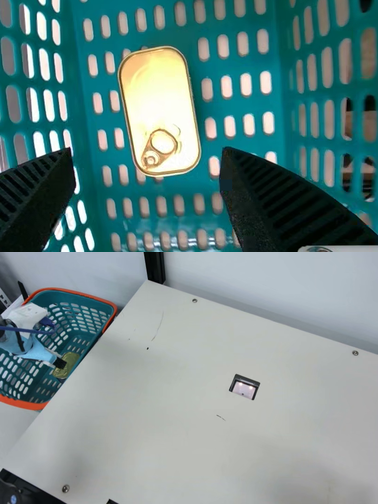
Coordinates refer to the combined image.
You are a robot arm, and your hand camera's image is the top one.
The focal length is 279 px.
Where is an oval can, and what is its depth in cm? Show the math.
Location: (160, 99)
Endpoints: (148, 48), (171, 175)
Span in the image = √((171 − 148)² + (175 − 48)²) = 129 px
True span ≈ 10.4 cm
Depth = focal length × true span / span in the image = 279 × 10.4 / 129 = 22.5 cm
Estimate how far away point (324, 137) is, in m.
0.202
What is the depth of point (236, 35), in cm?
25.7
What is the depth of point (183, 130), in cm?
22.6
